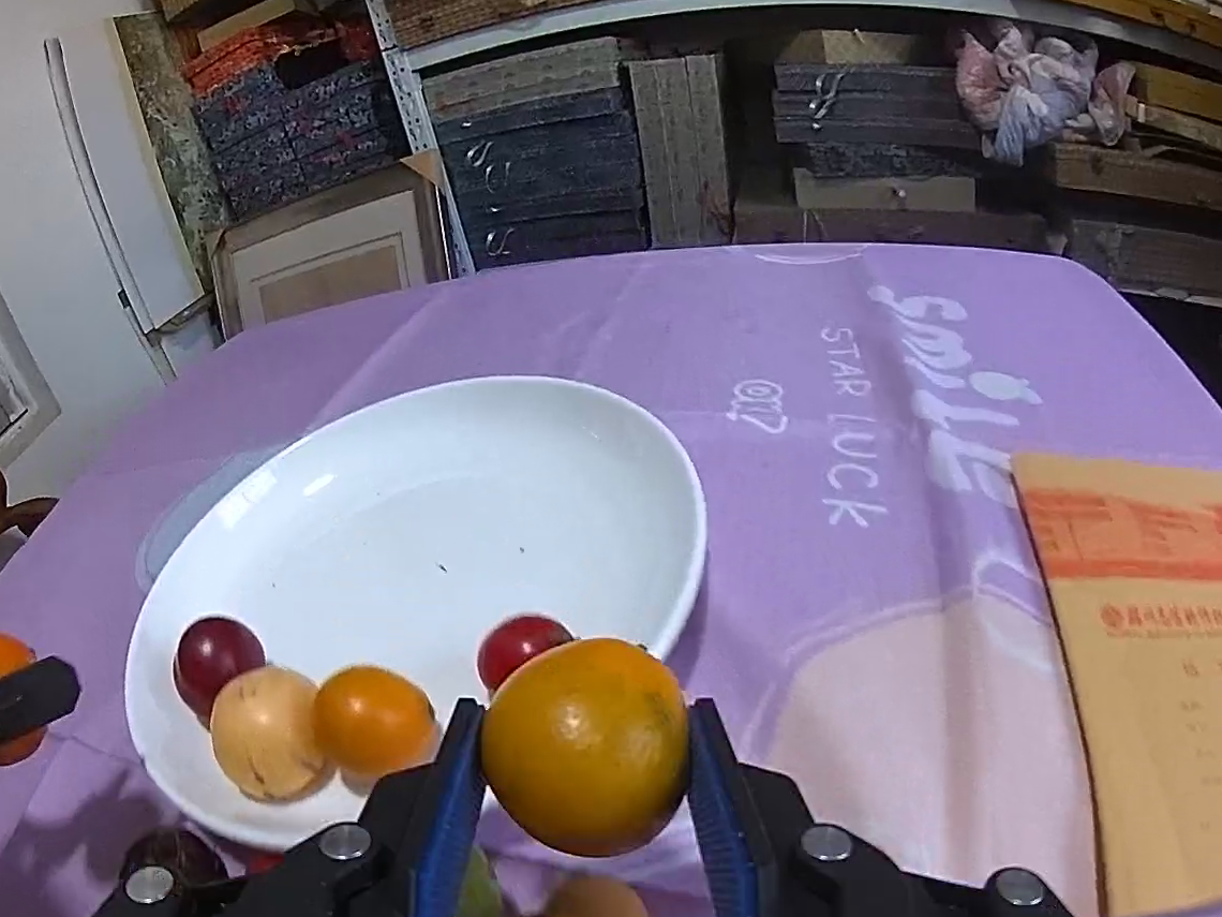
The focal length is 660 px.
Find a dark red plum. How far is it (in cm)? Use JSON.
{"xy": [219, 655], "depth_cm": 22.1}
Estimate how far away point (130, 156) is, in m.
1.04
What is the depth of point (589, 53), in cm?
95.6
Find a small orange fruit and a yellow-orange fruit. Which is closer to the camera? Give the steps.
Small orange fruit: pixel (374, 720), depth ~ 18.8 cm
Yellow-orange fruit: pixel (585, 743), depth ~ 9.9 cm
Depths: 9.9 < 18.8
Closer to the camera: yellow-orange fruit
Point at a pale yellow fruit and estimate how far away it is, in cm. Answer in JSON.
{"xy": [269, 747], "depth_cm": 19.0}
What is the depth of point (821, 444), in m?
0.30
